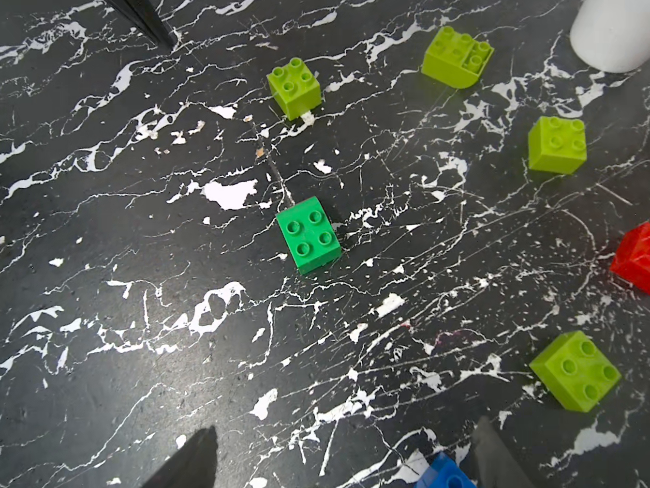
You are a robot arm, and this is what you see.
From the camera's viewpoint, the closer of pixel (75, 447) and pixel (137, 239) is pixel (75, 447).
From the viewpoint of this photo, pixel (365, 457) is 18.8 cm away.
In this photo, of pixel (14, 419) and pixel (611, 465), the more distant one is pixel (14, 419).
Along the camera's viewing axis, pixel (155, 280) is 23.7 cm out.
